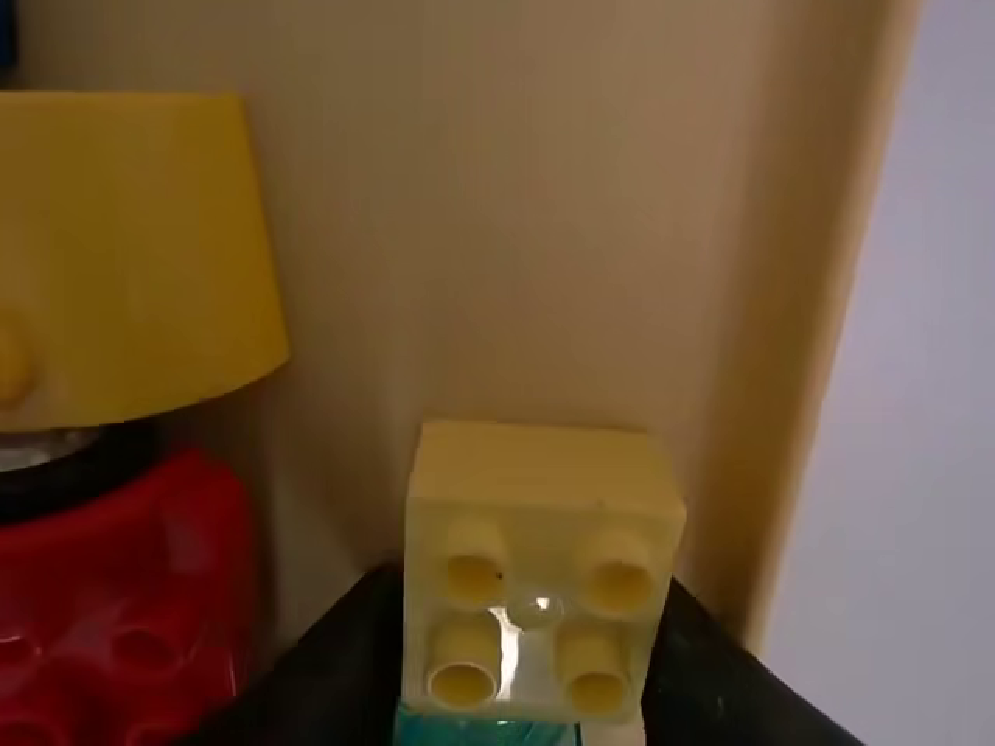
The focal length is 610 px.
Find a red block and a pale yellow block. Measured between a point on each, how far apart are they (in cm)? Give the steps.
Red block: pixel (131, 599), depth ≈ 6.7 cm
Pale yellow block: pixel (537, 536), depth ≈ 7.2 cm
Difference in the image plane ≈ 4.6 cm
Depth difference = 7.2 - 6.7 = 0.5 cm
Total distance = sqrt(difference in the image plane^2 + depth difference^2) = sqrt(4.6^2 + 0.5^2) = 4.6 cm
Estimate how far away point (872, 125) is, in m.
0.070
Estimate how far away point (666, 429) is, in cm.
8.5
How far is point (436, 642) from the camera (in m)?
0.076
